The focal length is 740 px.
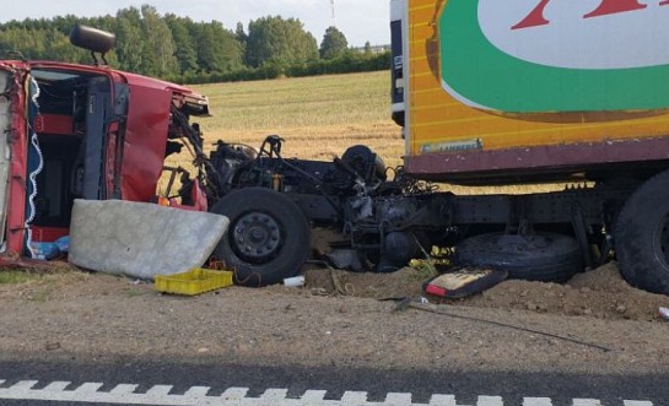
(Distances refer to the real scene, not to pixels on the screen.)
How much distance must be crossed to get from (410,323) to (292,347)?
3.07 feet

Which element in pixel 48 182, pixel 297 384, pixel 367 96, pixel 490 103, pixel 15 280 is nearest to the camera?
pixel 297 384

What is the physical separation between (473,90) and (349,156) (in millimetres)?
2042

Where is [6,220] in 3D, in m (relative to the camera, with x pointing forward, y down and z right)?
(7.17, 0.17, -3.24)

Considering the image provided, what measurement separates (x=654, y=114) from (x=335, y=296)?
2.92 metres

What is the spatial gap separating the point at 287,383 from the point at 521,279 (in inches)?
110

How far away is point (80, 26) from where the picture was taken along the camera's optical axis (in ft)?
26.7

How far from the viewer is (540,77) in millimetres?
5739

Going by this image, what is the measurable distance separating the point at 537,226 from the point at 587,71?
1591 mm

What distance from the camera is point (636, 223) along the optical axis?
5.68m

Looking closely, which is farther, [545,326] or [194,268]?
[194,268]

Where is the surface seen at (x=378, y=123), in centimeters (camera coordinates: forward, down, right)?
(2413, -260, 144)

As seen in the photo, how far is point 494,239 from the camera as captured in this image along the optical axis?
6.58 metres

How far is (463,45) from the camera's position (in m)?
6.00

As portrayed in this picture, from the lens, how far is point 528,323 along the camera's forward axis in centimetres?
512

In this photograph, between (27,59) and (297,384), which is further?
(27,59)

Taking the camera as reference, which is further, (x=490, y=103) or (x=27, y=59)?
(x=27, y=59)

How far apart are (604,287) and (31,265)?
5.32 metres

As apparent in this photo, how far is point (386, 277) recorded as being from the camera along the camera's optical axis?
6.74 metres

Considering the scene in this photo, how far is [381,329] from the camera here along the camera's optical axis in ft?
16.6

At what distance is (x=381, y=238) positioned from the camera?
23.4ft

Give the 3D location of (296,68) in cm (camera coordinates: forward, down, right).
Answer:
(5726, -1048, -296)

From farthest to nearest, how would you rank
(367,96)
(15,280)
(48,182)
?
(367,96), (48,182), (15,280)
